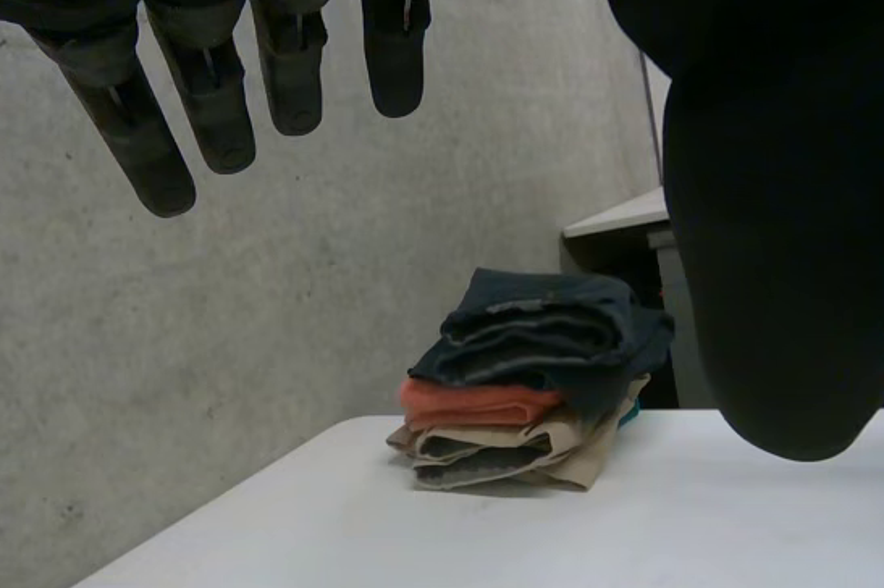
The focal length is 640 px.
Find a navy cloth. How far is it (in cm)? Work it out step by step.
Pixel: (572, 335)
Opposite edges: (453, 312), (662, 364)
Span in pixels = √((662 - 453)² + (364 - 312)²) = 215 px
Real span ≈ 21.9 cm
Depth = focal length · real span / span in pixels = 640 · 21.9 / 215 = 65.2 cm
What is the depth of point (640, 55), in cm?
252.7
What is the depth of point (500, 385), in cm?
62.4
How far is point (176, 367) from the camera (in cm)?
79.6
